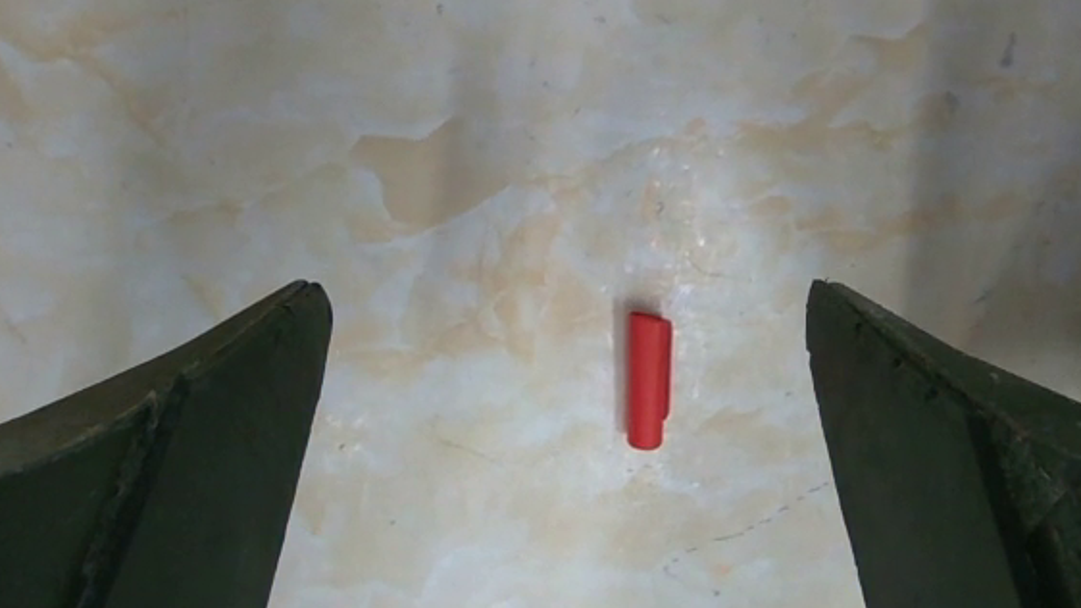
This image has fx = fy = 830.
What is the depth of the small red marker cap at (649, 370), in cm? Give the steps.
Real size ≈ 4.2 cm
Edges: (649, 314), (649, 449)
Size in pixels = 449 − 314 = 135 px
Distance = focal length × real size ÷ size in pixels = 830 × 4.2 ÷ 135 = 25.8 cm
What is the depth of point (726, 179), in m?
0.251
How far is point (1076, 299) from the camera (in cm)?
28.8
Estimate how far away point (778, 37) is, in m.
0.248
